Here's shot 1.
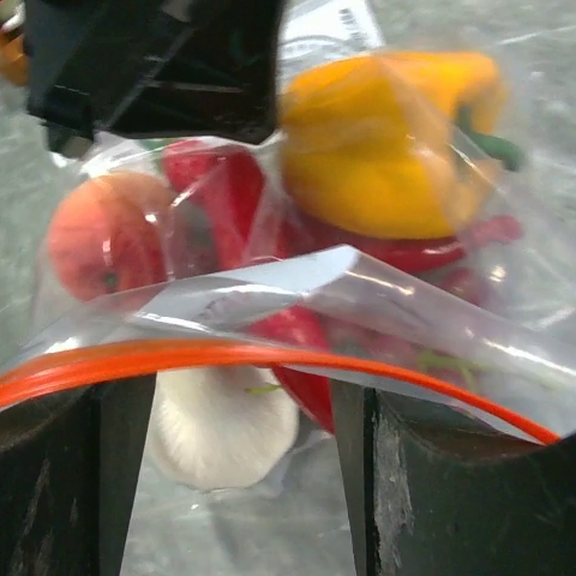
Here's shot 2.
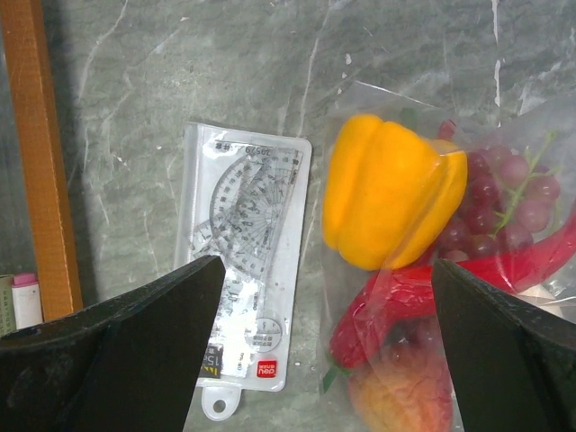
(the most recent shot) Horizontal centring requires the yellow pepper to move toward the left.
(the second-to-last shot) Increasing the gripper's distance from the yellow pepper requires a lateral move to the left.
